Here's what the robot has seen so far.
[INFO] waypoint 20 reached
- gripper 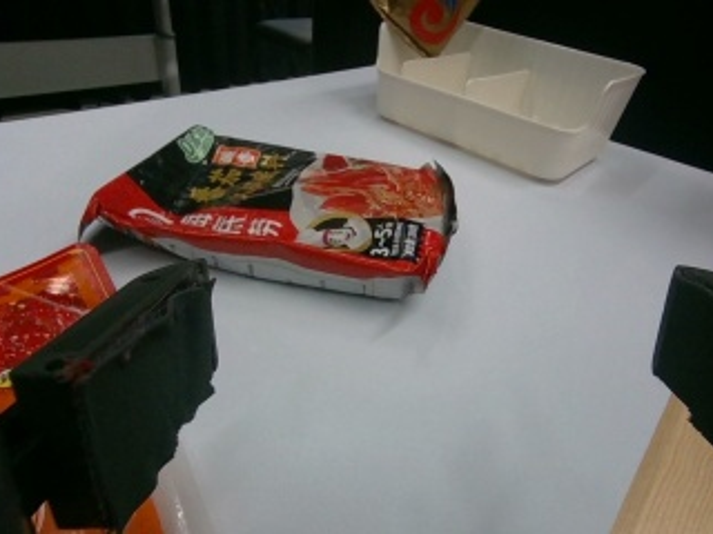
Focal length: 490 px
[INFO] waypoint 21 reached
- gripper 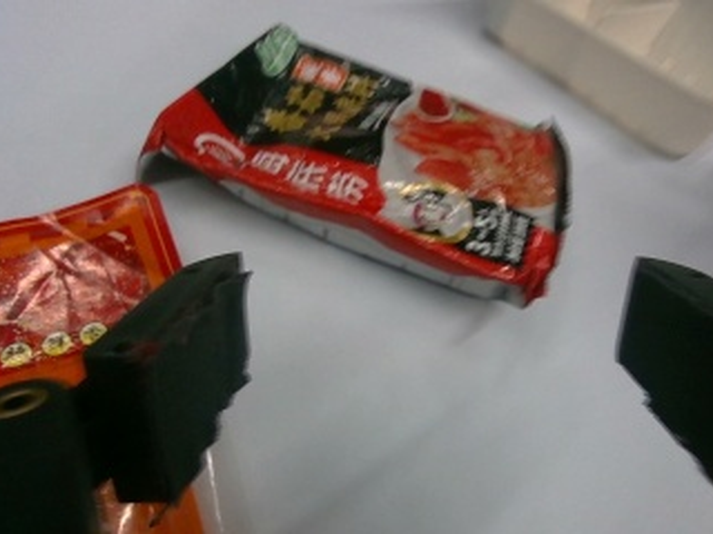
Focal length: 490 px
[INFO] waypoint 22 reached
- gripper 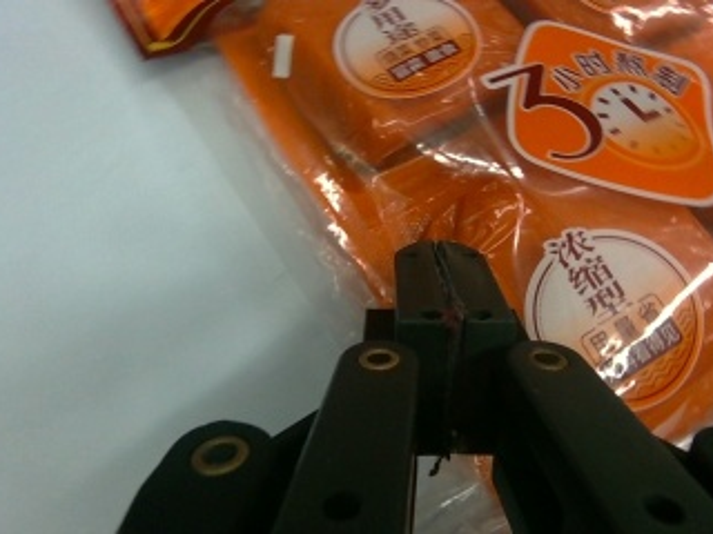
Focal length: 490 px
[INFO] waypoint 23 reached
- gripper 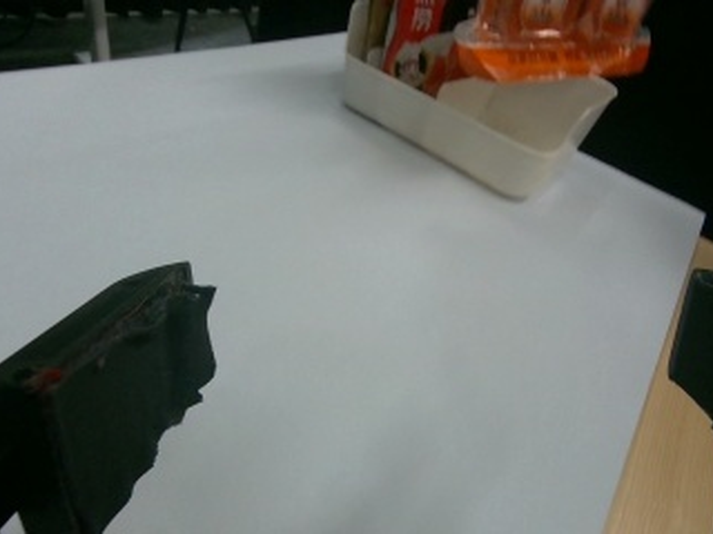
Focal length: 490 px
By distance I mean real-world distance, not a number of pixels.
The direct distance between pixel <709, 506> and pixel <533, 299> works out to 6 in.
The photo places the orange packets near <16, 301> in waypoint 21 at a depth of 7 in.
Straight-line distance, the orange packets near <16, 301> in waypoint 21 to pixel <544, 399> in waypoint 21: 8 in.
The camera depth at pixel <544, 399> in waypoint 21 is 8 in.
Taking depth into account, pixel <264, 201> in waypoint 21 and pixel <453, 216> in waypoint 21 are 3 in apart.
